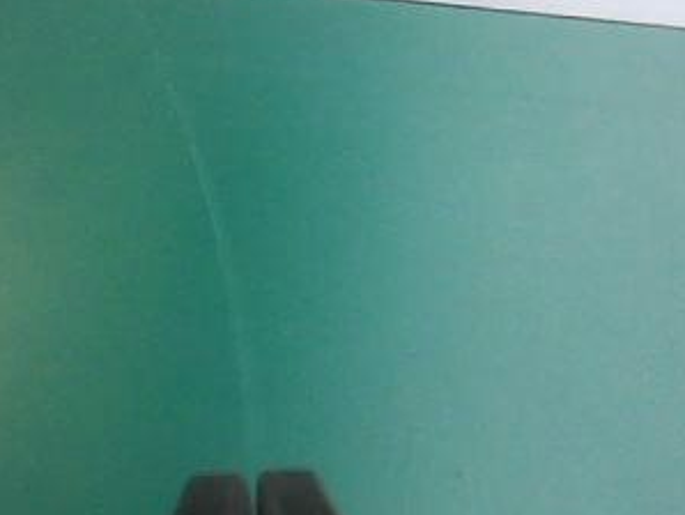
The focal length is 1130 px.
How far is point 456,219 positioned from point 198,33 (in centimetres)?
16.0

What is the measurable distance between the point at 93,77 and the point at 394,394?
0.212 metres

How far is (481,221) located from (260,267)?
0.098 metres

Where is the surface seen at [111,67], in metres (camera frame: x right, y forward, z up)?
(-0.110, 0.533, 0.090)

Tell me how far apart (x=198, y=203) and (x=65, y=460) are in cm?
13.0

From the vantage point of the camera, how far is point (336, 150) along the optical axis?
0.513 metres

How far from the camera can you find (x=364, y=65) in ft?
1.780

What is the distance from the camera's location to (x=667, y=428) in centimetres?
44.8

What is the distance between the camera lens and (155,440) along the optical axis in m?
0.430

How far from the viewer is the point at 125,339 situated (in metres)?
0.454

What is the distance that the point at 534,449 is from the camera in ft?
1.441

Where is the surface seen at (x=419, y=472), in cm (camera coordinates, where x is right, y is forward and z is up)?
(2.9, 43.1, -8.1)

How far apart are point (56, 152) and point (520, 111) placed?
8.38 inches

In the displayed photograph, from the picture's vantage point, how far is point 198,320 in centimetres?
46.0

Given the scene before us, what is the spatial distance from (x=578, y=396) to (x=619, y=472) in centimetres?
3.3

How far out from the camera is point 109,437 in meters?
0.429

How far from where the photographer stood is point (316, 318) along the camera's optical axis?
464 mm

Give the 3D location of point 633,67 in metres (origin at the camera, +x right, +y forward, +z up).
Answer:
(0.135, 0.549, 0.089)
